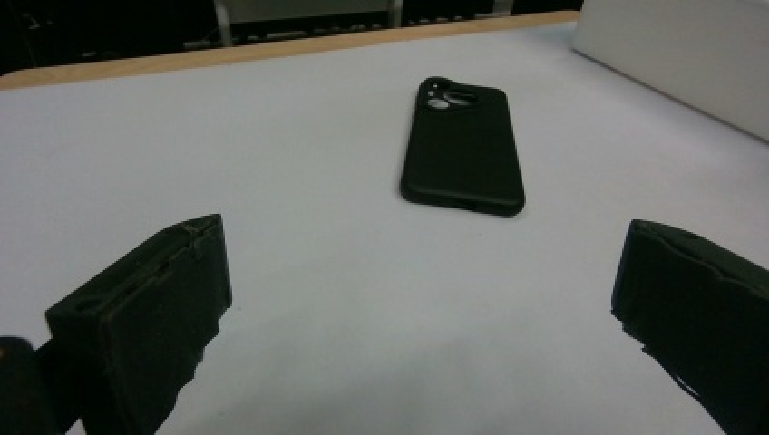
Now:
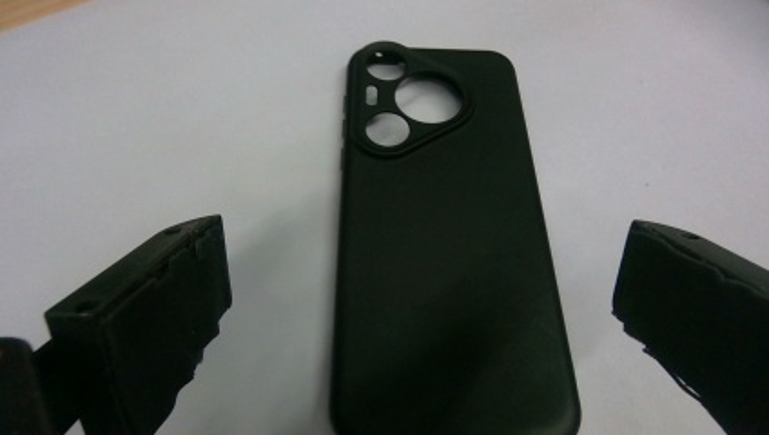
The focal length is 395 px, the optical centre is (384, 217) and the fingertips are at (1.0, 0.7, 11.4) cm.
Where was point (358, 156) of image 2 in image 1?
[421, 110]
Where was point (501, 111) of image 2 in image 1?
[497, 107]
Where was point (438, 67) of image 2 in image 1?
[466, 88]
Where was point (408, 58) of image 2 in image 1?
[452, 84]
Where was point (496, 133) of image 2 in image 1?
[493, 112]
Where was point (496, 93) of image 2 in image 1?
[495, 102]
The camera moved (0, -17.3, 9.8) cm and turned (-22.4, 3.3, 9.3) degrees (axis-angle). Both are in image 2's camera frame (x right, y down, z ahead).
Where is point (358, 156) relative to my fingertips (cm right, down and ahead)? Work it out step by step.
In image 1: (421, 110)
Lens distortion: small
Without the rotation = (421, 110) rotated by (22.4, -3.3, -9.3) degrees = (367, -89)
Disparity in y = -89 - 156 = -245 px
Pixels from centre = -89 - 217 = -306 px
Depth = (focal length * move down - pixels from centre * move ahead) / disparity = (395 * (-17.3) - (-306) * 9.8) / (-245) = (-6833.5 - (-2998.8)) / (-245) = -3834.7 / (-245) = 15.7 cm
Right of the camera = (x - centre x) * depth / focal length = (358 - 384) * 15.7 / 395 = -1.0 cm
Down from the camera = (y - centre y) * depth / focal length = (156 - 217) * 15.7 / 395 = -2.4 cm
From the fingertips = (right, down, depth) - fingertips = (-1.0, -2.4, 15.7) - (1.0, 0.7, 11.4) = (-2.0, -3.1, 4.3) cm
Is that point where the fingertips would close? no
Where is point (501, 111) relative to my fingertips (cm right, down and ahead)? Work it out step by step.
In image 1: (497, 107)
Lens distortion: small
Without the rotation = (497, 107) rotated by (22.4, -3.3, -9.3) degrees = (458, -108)
Disparity in y = -108 - 111 = -219 px
Pixels from centre = -108 - 217 = -325 px
Depth = (focal length * move down - pixels from centre * move ahead) / disparity = (395 * (-17.3) - (-325) * 9.8) / (-219) = (-6833.5 - (-3185)) / (-219) = -3648.5 / (-219) = 16.7 cm
Right of the camera = (x - centre x) * depth / focal length = (501 - 384) * 16.7 / 395 = 4.9 cm
Down from the camera = (y - centre y) * depth / focal length = (111 - 217) * 16.7 / 395 = -4.5 cm
From the fingertips = (right, down, depth) - fingertips = (4.9, -4.5, 16.7) - (1.0, 0.7, 11.4) = (3.9, -5.2, 5.3) cm
Is that point where the fingertips would close? no
